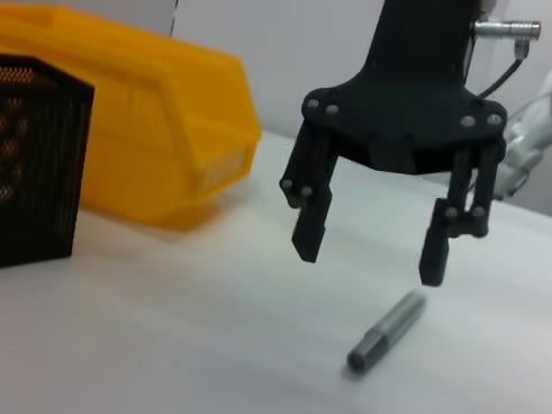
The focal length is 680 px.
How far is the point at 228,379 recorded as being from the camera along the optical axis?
1.115 feet

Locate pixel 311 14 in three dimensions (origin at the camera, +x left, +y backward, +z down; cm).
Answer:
(-4.5, -85.4, -24.0)

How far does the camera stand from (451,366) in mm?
409

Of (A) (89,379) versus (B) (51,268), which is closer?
(A) (89,379)

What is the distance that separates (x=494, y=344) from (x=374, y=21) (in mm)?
501

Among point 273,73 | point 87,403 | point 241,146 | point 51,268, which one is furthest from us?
point 273,73

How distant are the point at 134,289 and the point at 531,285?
0.336m

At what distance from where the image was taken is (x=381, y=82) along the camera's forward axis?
0.324 metres

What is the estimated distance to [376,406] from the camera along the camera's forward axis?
1.145 ft

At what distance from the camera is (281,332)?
397 millimetres

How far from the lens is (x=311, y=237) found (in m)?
0.326

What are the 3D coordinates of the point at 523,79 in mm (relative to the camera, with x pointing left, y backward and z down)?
(-881, -2490, -456)

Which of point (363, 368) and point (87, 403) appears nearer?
point (87, 403)

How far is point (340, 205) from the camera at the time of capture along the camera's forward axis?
2.145 feet

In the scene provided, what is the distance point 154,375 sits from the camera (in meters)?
0.328

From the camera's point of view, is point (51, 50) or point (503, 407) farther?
point (51, 50)

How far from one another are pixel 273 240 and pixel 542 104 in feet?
5.225

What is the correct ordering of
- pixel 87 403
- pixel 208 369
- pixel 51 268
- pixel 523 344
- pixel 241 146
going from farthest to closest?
pixel 241 146 → pixel 523 344 → pixel 51 268 → pixel 208 369 → pixel 87 403

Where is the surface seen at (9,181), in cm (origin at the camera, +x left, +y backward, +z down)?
(14.4, -36.8, -1.4)

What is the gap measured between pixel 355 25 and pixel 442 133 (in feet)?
1.882

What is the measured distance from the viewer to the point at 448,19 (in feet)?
1.077

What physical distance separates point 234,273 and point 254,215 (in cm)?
12.2

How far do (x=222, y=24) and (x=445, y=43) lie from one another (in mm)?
600
